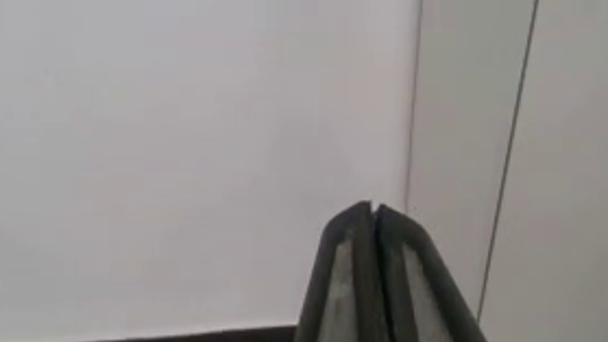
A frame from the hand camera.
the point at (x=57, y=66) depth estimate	32 inches.
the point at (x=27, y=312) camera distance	39 inches.
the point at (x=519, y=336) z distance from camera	29 inches.
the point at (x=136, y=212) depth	36 inches.
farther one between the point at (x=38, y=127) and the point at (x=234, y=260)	The point at (x=234, y=260).
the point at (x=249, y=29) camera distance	32 inches.
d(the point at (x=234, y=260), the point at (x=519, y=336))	16 inches.
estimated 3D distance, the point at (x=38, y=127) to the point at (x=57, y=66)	3 inches.
